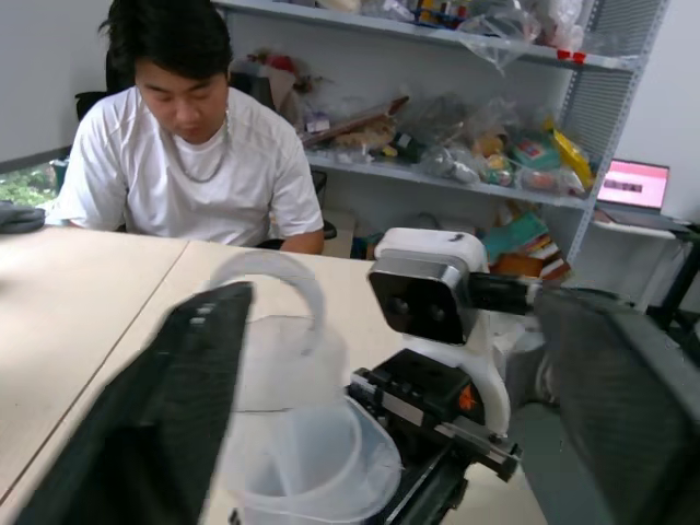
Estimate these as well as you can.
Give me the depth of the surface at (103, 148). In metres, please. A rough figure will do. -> 0.83 metres.
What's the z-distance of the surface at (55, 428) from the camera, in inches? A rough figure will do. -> 13 inches.
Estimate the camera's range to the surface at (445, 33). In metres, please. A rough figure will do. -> 1.30 metres.
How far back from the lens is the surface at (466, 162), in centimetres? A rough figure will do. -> 153 centimetres.
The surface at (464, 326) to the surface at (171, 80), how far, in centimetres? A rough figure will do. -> 73 centimetres.
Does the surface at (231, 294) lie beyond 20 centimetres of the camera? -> No.
